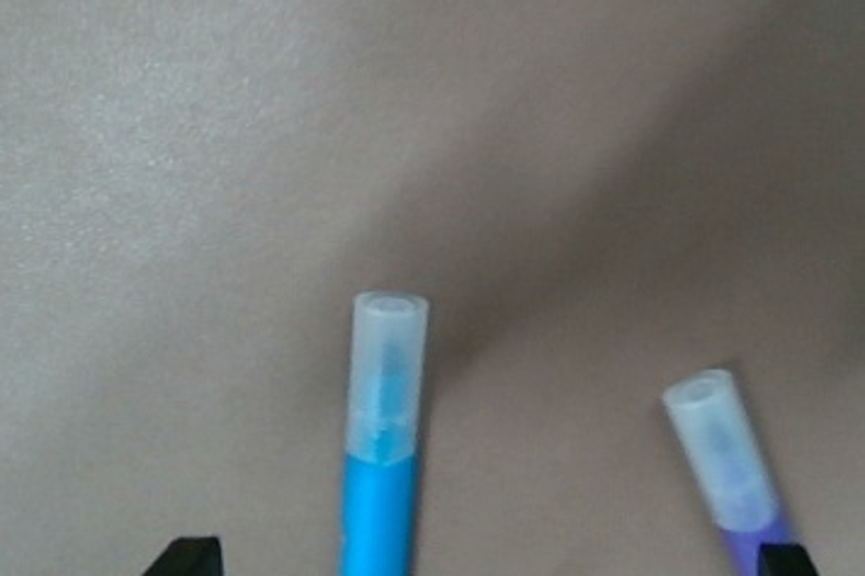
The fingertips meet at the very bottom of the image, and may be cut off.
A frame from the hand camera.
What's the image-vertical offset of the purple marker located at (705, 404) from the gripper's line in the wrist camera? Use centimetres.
A correction of 1.3 centimeters up.

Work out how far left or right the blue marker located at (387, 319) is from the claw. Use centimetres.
Estimate: 2.7 centimeters to the left.

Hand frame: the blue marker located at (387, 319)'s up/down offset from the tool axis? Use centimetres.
3.4 centimeters up in the wrist view.

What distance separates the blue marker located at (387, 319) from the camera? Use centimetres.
It's 20.6 centimeters away.

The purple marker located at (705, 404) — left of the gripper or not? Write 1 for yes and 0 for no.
0

